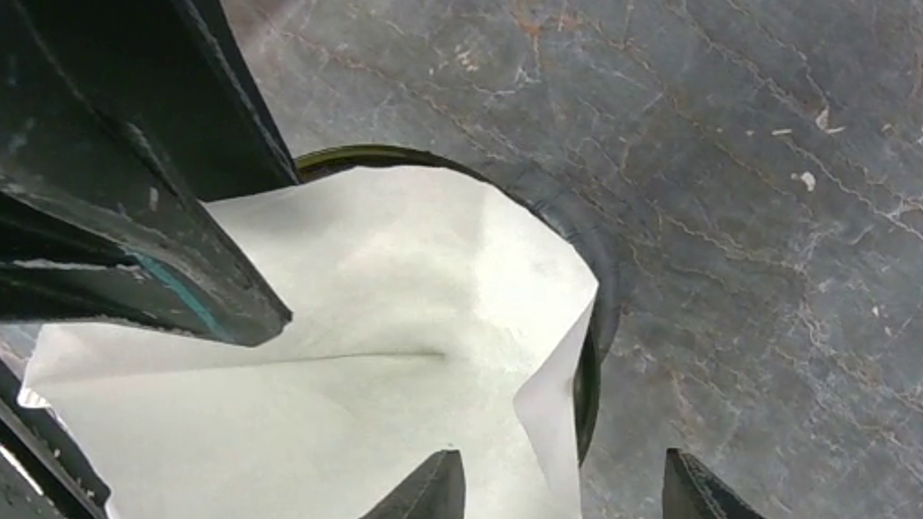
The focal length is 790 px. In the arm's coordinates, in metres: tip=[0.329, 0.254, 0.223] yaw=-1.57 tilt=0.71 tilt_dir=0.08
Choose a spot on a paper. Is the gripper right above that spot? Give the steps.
Paper: pixel (250, 443)
Where the gripper would land: (567, 445)
Gap right in the image ≈ -0.070 m
Gap up in the image ≈ 0.000 m
Image right, in the arm's axes = (cos(yaw), sin(yaw)) = (cos(-1.57), sin(-1.57)) = (0.001, -1.000)
Image up, in the arm's axes = (-sin(yaw), cos(yaw)) = (1.000, 0.001)
Move = gap right × image right + gap up × image up = -0.070 × (0.001, -1.000) + 0.000 × (1.000, 0.001) = (0.000, 0.070) m
Target = tip + move = (0.329, 0.254) + (0.000, 0.070) = (0.329, 0.324) m
Length of the move = √(0.000² + 0.070²) = 0.070 m
Lined up (within 0.02 m)? 0.070 ≥ 0.02, so no
